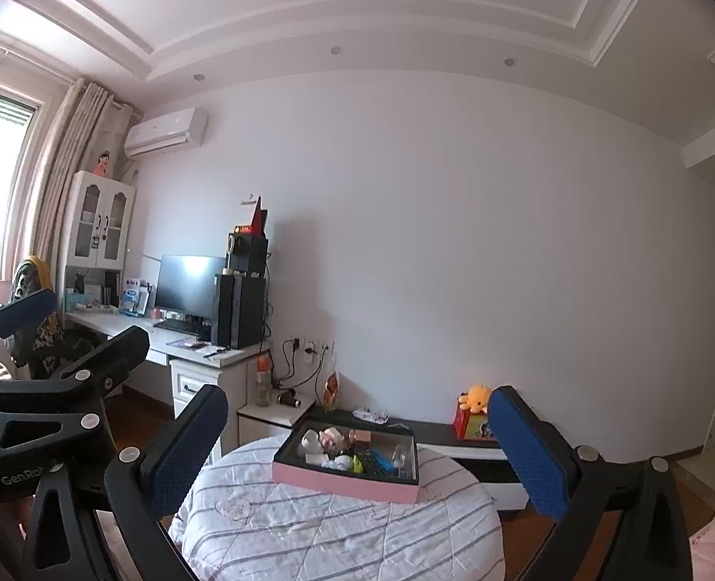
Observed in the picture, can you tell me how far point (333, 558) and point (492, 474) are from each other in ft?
3.866

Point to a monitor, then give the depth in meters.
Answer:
(188, 285), 1.672 meters

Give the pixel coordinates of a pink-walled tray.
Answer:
[342, 482]

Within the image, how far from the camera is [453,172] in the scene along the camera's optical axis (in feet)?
5.321

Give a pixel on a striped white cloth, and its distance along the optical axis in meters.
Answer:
(342, 535), 0.373 meters

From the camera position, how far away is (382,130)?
5.563 feet

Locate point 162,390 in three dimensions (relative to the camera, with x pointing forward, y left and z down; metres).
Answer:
(1.891, 1.439, 0.732)

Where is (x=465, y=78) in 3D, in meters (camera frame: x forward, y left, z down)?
(1.621, -0.711, -1.402)

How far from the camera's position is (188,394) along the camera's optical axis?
123.0cm

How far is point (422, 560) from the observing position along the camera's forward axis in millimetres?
317

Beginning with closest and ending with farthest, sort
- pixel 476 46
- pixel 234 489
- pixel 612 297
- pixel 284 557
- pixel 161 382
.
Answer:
pixel 284 557 → pixel 234 489 → pixel 476 46 → pixel 612 297 → pixel 161 382

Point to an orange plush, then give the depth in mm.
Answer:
(475,399), 1370 mm

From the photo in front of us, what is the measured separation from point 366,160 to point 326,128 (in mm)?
353

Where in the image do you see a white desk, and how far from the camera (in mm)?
(195, 353), 1235 mm

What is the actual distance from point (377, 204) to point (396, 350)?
31.46 inches

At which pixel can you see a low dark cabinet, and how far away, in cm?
[443,434], 141.9 cm

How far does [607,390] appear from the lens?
1.401m

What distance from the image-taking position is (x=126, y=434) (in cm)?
140.9

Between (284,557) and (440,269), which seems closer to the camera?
(284,557)

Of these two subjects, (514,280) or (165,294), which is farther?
(165,294)

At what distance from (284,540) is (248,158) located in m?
2.025

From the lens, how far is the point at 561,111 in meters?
1.511

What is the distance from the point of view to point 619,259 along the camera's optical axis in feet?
4.707
